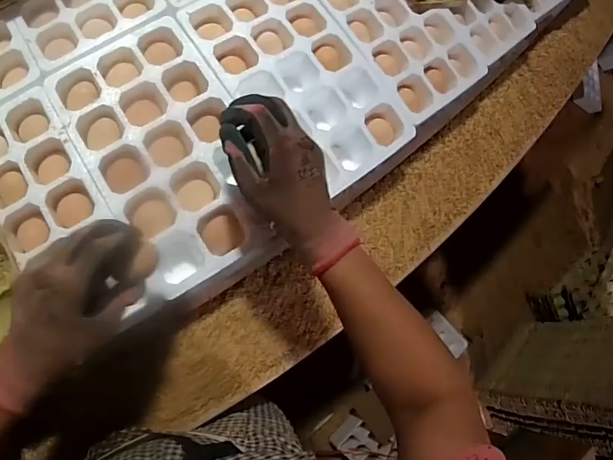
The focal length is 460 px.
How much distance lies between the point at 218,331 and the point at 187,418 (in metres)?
0.125

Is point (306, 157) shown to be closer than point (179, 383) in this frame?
Yes

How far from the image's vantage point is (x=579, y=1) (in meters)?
0.854

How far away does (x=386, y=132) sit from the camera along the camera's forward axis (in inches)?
23.13

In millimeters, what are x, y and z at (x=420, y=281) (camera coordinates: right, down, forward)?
(359, 166, 1409)

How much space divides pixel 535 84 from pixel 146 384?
2.540ft

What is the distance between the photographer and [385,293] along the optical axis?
38.9 cm

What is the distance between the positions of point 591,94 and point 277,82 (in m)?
1.709

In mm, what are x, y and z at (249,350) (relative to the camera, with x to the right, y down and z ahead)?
(-64, 150, 565)

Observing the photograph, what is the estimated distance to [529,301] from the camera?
1582mm

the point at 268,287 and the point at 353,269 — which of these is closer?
the point at 353,269

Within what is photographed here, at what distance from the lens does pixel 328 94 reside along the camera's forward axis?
552 mm

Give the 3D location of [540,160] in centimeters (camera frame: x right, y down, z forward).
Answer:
(89.7, -20.2, 157.5)

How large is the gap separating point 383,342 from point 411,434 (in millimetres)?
83

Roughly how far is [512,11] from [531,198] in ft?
3.522

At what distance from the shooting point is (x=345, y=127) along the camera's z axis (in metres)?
0.552

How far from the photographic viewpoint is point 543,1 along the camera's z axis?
27.92 inches

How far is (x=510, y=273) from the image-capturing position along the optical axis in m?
1.570

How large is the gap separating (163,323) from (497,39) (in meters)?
0.634

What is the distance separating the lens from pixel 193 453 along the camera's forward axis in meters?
0.415

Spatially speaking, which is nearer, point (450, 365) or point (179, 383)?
point (450, 365)
